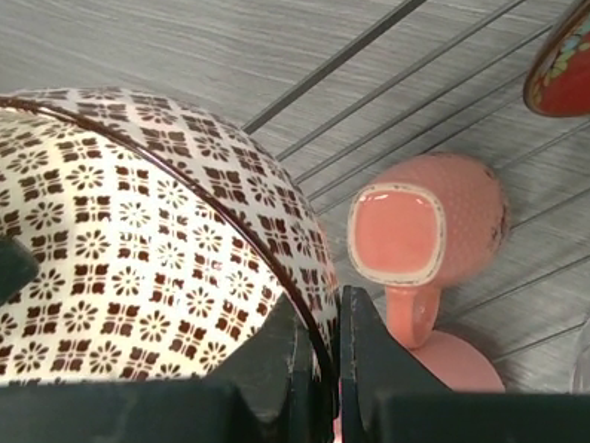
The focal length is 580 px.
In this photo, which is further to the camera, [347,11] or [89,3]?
[89,3]

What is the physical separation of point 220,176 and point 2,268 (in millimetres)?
79

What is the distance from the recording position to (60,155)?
156 millimetres

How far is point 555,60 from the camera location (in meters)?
0.214

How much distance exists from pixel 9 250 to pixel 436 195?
0.151m

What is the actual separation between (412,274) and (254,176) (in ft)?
0.442

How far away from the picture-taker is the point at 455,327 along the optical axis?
338 mm

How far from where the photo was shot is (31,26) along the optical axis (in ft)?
1.673

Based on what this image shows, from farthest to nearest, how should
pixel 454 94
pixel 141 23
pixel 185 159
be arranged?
pixel 141 23 → pixel 454 94 → pixel 185 159

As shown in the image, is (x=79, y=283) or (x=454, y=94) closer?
(x=79, y=283)

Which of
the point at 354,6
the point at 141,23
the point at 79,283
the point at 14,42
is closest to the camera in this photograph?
the point at 79,283

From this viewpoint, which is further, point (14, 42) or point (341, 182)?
point (14, 42)

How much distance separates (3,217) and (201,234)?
52 millimetres

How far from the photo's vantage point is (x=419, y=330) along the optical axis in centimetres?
28.5

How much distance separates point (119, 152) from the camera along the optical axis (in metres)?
0.159

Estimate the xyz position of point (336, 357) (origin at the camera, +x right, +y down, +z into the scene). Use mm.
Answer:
(8, 26, 112)

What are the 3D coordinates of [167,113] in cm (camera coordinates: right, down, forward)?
(-2.5, -2.1, 11.6)

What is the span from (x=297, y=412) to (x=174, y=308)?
106mm

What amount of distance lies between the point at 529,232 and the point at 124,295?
0.741 feet

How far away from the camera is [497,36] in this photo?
0.317 meters

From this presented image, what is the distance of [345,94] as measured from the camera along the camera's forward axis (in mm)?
366

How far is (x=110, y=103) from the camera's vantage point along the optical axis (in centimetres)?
11.2

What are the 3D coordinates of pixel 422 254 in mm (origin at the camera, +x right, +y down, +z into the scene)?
(52, 14, 233)
